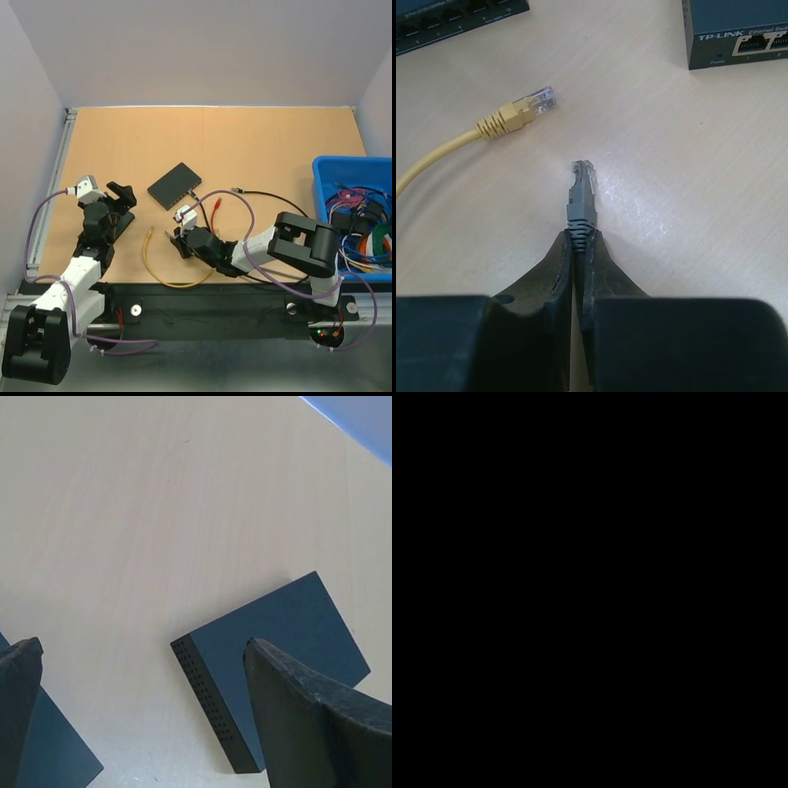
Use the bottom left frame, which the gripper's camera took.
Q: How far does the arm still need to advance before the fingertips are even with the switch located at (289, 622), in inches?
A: roughly 4.2 in
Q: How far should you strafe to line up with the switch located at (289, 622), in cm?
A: right by 10.7 cm
